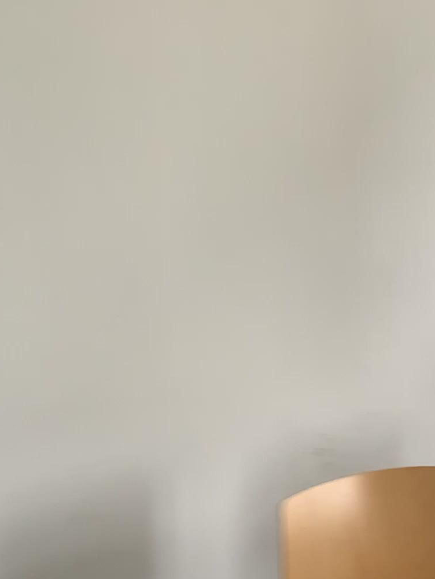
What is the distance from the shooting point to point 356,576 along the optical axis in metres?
1.86

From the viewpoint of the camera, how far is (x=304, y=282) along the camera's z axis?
7.99ft

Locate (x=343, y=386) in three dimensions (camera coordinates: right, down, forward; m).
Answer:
(0.35, 0.27, 2.54)

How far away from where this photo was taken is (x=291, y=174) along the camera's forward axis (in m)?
2.36

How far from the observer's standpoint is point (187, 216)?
88.9 inches

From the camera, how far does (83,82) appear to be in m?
2.09

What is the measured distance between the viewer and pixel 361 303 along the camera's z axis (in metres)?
2.52

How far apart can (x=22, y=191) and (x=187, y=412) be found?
697mm

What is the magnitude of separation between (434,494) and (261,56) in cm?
111

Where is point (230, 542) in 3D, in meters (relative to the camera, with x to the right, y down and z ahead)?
(0.04, 0.69, 2.48)

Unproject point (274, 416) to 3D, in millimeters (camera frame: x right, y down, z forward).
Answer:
(153, 343, 2467)

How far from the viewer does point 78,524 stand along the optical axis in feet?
7.44

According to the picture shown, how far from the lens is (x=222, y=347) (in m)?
2.36

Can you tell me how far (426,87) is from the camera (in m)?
2.49
